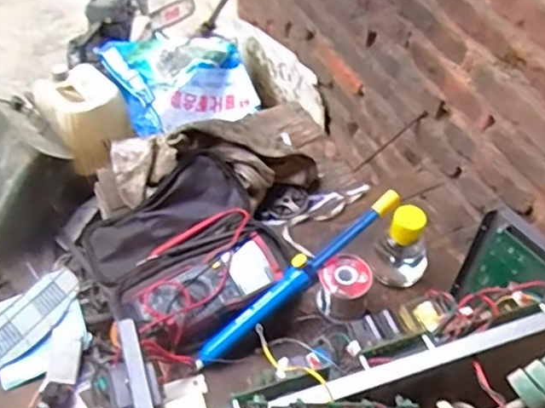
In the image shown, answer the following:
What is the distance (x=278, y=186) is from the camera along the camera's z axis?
0.866 m

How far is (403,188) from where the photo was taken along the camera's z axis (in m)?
0.884

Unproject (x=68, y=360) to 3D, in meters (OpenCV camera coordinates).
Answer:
(-0.569, 0.437, 1.560)

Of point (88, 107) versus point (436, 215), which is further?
point (88, 107)

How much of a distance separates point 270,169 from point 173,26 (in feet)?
5.950

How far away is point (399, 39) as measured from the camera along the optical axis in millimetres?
1106

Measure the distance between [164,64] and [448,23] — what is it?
3.164 ft

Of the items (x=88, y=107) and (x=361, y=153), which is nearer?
(x=361, y=153)

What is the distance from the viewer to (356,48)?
1260mm

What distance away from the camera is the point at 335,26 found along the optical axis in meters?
1.315

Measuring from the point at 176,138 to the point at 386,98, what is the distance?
59.3 cm

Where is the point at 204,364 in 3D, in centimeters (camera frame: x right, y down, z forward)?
(-8.3, 19.4, 68.3)

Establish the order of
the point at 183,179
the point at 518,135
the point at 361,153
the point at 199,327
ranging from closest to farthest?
the point at 199,327, the point at 183,179, the point at 518,135, the point at 361,153

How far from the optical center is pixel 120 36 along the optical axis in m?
1.908

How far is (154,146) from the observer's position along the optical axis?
0.829 metres

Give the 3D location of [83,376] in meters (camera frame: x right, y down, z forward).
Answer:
(-0.531, 0.483, 1.569)

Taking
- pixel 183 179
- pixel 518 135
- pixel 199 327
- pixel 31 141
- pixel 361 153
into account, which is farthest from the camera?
pixel 31 141

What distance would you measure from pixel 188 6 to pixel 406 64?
158.3 cm

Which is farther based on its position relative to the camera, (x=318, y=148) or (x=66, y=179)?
(x=66, y=179)

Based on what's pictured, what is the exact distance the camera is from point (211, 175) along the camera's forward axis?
0.798 m

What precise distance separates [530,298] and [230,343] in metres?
0.336

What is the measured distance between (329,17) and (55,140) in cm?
90.5

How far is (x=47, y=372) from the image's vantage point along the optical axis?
155.0 centimetres
